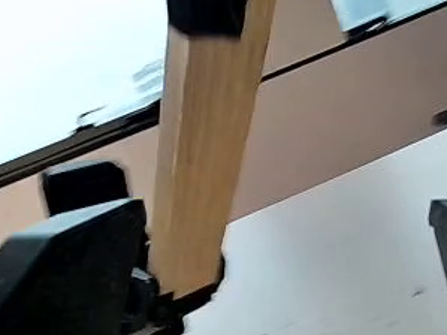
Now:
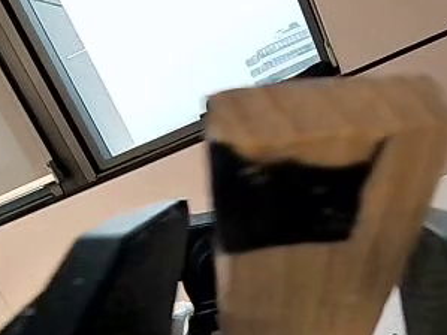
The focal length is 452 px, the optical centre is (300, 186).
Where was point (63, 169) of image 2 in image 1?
out of view
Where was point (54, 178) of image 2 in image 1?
out of view
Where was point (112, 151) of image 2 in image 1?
out of view
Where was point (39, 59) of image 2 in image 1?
out of view
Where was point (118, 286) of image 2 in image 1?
on the gripper
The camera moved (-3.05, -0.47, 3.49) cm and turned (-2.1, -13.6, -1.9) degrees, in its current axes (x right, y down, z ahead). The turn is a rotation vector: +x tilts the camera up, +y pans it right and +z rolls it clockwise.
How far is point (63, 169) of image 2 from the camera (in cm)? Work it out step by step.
Same point in image 1: out of view, so can't triangulate
Estimated depth: about 154.6 cm
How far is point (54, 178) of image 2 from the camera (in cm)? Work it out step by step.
Same point in image 1: out of view, so can't triangulate
Estimated depth: about 152.2 cm
